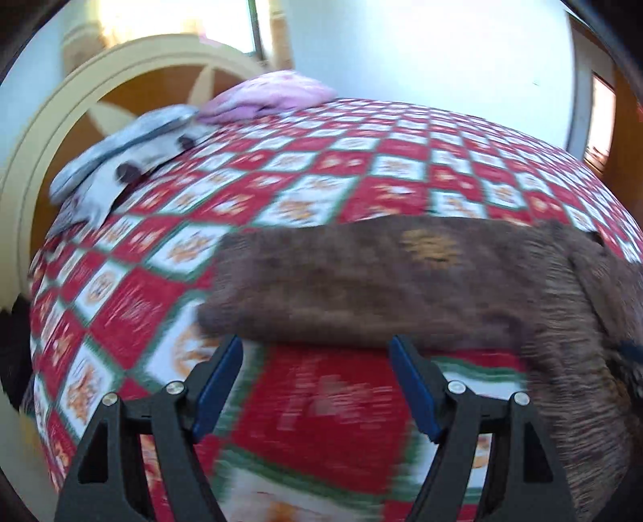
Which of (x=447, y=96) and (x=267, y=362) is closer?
(x=267, y=362)

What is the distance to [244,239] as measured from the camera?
0.759 feet

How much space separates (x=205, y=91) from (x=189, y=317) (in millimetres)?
1225

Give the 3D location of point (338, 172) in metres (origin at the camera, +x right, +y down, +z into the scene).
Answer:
(0.036, -0.153, 0.349)

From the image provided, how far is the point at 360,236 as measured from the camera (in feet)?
0.735

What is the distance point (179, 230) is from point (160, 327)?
15.0cm

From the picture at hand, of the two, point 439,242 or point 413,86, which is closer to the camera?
point 439,242

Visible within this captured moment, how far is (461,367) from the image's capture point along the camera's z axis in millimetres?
133

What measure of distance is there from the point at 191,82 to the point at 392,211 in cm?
115.9

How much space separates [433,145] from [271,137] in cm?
38.5

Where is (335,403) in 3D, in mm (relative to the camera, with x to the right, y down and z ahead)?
(12, 73, 125)

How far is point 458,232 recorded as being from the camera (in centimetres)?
22.3

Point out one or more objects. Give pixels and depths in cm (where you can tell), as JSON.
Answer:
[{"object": "pink blanket", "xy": [273, 96], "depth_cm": 79.1}, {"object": "headboard", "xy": [48, 133]}, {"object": "bed", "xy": [362, 161], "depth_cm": 37.7}]

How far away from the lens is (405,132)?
1.687ft

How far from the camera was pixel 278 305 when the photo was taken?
16.7 cm

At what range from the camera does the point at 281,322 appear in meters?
0.153

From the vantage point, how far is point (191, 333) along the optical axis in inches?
6.38

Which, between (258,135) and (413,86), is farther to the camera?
(413,86)
